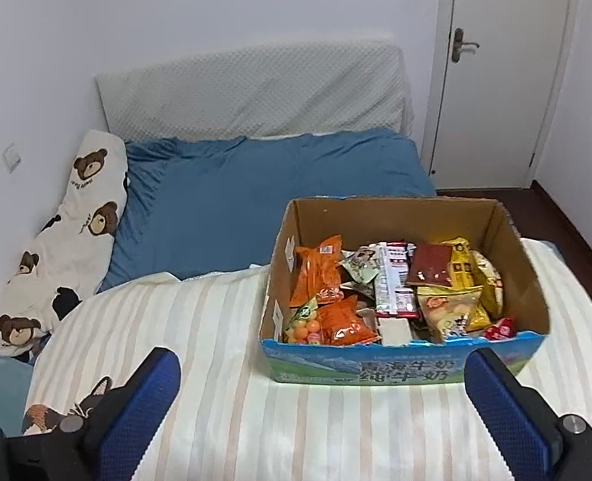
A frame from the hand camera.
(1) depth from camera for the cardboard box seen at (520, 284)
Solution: Maybe 36.1 cm.
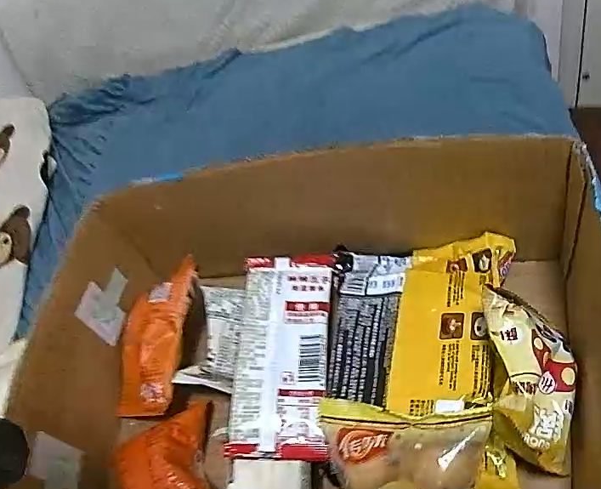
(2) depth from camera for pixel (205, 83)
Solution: Maybe 158.6 cm.
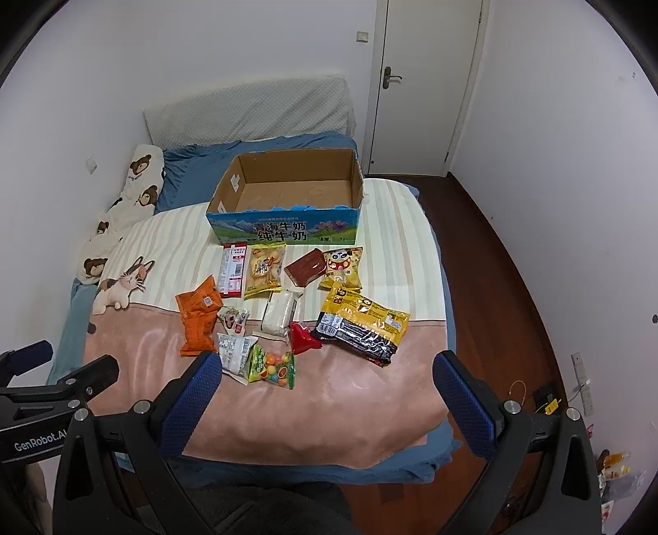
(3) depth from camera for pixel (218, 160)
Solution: Maybe 132.8 cm.
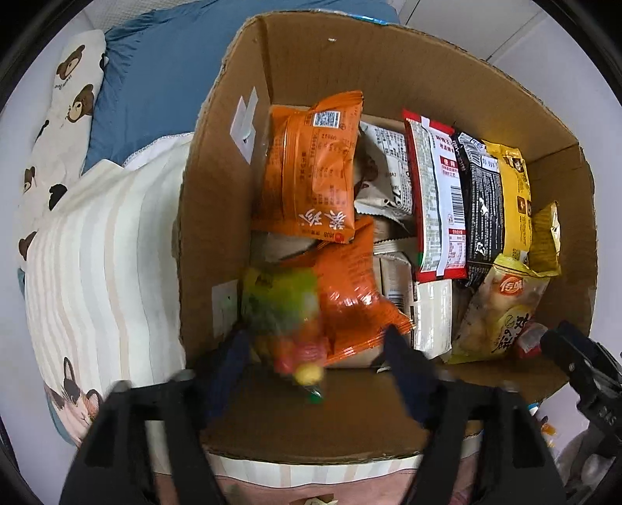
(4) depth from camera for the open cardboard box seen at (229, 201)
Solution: Maybe 12.1 cm.
